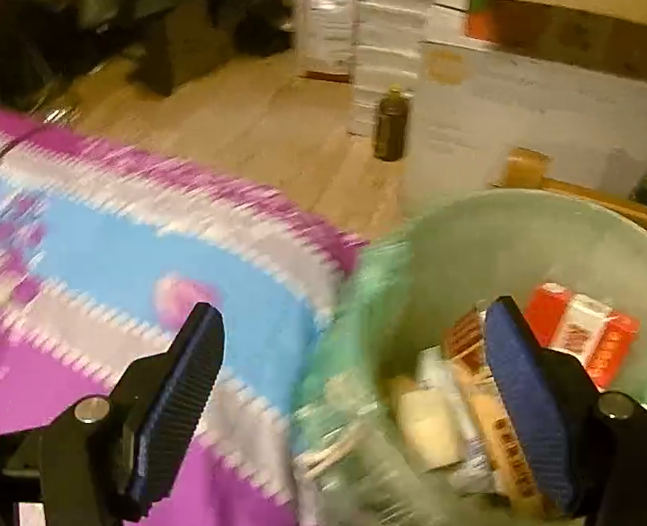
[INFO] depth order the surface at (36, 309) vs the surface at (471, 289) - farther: the surface at (471, 289)
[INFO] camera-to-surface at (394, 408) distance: 0.336 m
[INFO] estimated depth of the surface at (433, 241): 0.331 m
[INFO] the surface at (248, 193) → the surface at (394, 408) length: 0.194 m
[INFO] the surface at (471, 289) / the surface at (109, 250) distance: 0.271 m
